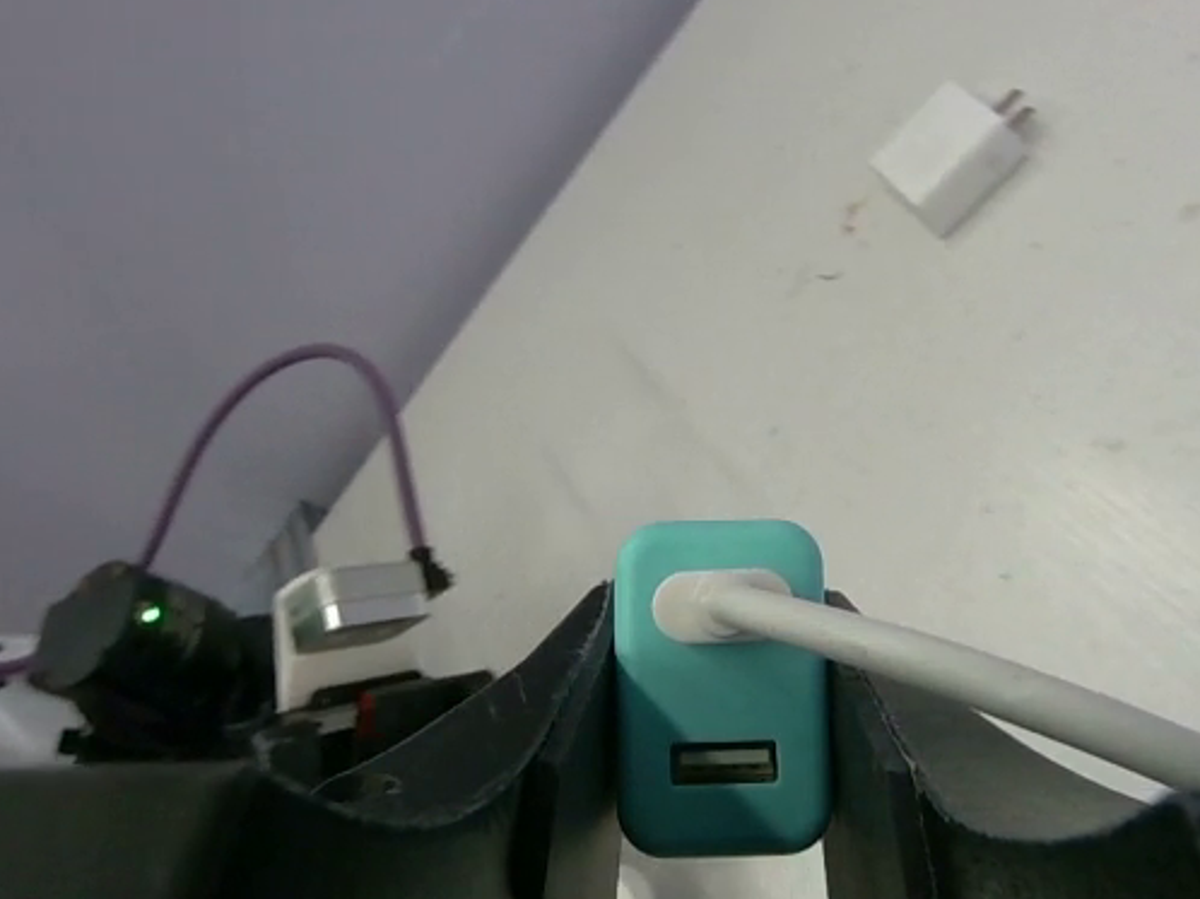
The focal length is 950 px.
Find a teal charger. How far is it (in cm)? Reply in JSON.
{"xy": [721, 721], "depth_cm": 10.8}
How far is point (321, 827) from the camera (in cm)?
3.3
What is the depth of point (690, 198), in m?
0.622
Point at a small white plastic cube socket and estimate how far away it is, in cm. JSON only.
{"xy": [957, 150], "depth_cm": 44.3}
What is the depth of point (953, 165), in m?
0.444
